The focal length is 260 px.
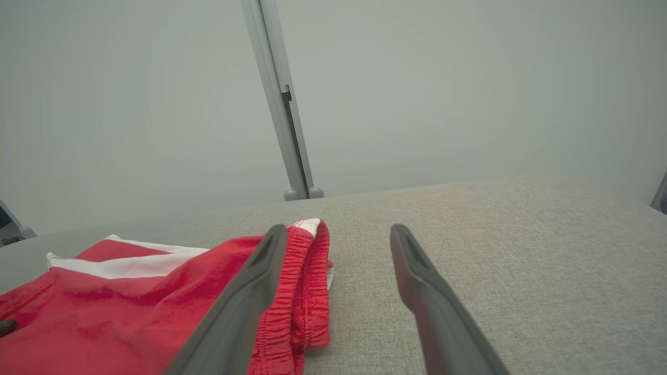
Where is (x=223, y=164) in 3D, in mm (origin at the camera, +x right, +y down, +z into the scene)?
(-295, -122, 695)

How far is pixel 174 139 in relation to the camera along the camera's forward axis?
0.665m

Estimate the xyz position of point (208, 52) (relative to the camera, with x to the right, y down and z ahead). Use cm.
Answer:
(-27.4, -34.8, 55.9)

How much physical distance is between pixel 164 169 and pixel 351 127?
0.531m

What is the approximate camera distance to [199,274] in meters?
0.178

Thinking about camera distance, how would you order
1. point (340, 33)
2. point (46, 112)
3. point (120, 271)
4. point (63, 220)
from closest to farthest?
point (120, 271)
point (340, 33)
point (46, 112)
point (63, 220)

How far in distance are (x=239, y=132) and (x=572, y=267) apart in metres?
0.667

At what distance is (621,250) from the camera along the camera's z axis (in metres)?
0.209

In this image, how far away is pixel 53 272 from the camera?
251mm

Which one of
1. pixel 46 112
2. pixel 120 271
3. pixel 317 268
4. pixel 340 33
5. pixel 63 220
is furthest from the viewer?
pixel 63 220

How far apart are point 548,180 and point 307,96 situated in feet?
1.603

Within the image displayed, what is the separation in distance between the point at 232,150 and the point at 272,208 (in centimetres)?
38.0

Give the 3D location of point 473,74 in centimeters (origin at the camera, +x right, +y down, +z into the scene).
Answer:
(30.6, -29.3, 54.8)

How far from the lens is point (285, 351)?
14.1 cm

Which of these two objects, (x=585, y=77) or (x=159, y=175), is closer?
(x=585, y=77)

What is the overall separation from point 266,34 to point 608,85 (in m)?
0.758

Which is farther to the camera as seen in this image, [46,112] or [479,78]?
[46,112]

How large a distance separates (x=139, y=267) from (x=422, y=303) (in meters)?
0.268

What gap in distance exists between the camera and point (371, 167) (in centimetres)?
67.5

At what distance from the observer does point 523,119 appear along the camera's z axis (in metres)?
0.586

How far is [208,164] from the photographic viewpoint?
27.50 inches

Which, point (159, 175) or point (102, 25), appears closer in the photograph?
point (102, 25)

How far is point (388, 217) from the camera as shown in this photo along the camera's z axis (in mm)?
303
